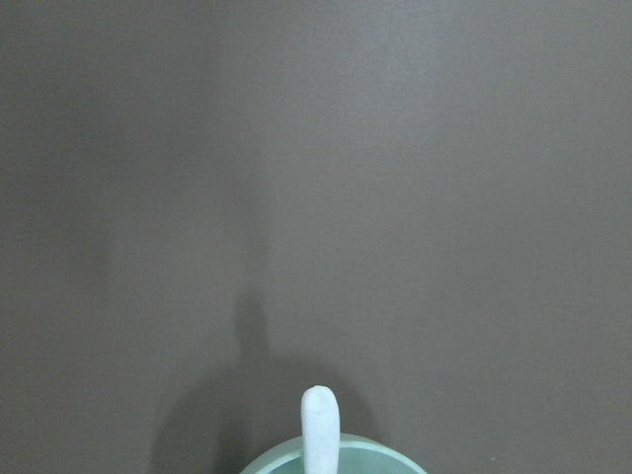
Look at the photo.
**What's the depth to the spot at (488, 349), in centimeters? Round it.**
30 centimeters

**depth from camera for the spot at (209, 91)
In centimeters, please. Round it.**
26 centimeters

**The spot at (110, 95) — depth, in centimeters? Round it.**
25 centimeters

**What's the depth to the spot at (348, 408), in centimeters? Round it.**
27 centimeters

